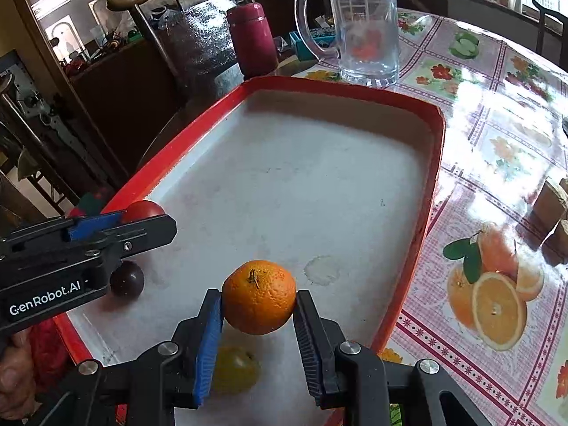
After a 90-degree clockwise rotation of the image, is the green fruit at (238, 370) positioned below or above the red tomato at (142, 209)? below
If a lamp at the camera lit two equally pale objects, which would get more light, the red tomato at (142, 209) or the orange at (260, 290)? the orange
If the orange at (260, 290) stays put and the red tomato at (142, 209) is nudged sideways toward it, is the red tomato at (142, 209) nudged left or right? right
